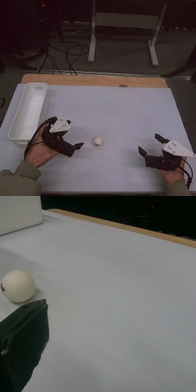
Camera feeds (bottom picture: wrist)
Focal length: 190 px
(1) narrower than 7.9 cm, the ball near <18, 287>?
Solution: yes
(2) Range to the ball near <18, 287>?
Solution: about 22.0 cm
